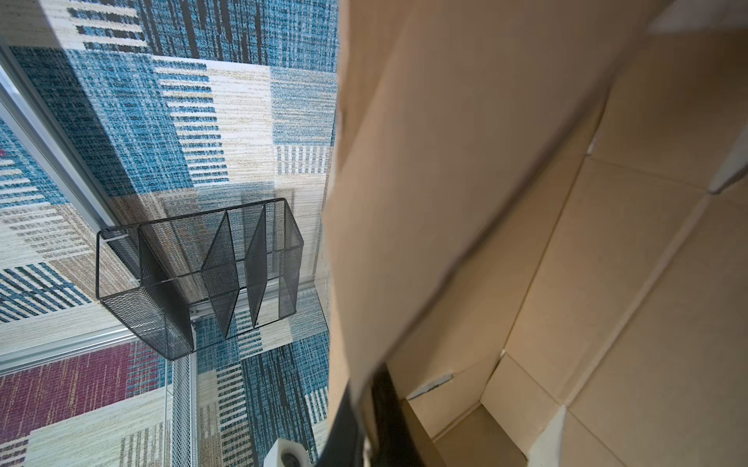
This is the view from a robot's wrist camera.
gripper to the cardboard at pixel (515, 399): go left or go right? Right.
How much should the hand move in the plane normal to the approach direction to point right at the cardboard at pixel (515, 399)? 4.6 inches right and 4.7 inches down.
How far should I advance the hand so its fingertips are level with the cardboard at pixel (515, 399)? Approx. 2.6 inches.
